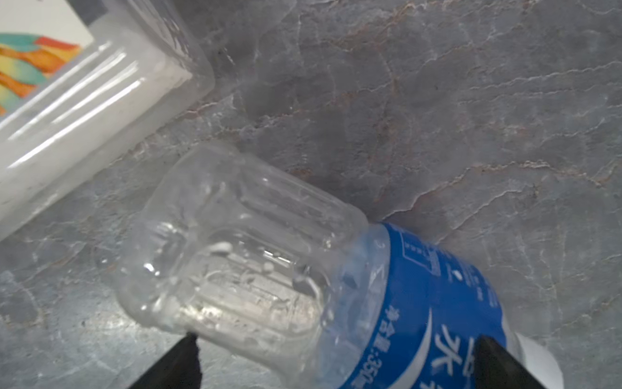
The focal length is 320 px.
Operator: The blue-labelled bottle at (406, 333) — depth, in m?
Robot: 0.094 m.
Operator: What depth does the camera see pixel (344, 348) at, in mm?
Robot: 99 mm.
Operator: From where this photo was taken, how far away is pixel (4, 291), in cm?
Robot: 15.9 cm.
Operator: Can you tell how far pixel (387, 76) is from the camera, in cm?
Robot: 14.2 cm.
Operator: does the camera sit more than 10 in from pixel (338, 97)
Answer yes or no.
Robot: No.
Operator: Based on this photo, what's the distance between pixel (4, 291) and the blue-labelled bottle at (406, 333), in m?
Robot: 0.179 m.
